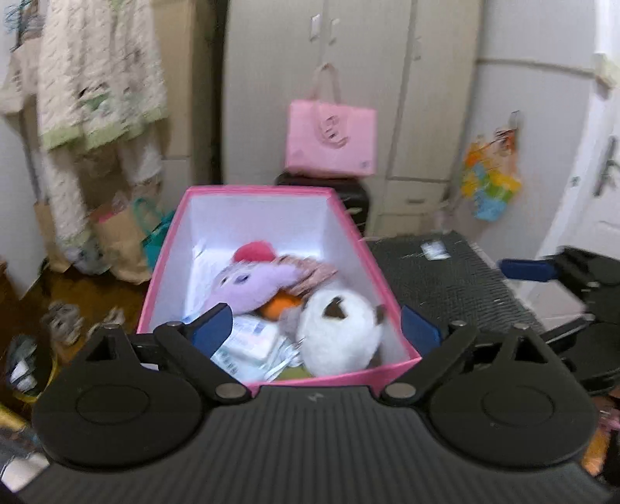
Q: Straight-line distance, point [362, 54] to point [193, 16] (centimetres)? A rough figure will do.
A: Estimated: 69cm.
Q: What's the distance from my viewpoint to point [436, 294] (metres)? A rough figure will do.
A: That's 0.41m.
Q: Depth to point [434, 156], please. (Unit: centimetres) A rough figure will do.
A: 121cm from the camera.
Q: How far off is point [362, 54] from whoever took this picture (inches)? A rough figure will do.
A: 36in or so.
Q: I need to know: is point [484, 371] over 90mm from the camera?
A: No.
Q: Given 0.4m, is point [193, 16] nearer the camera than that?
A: No.
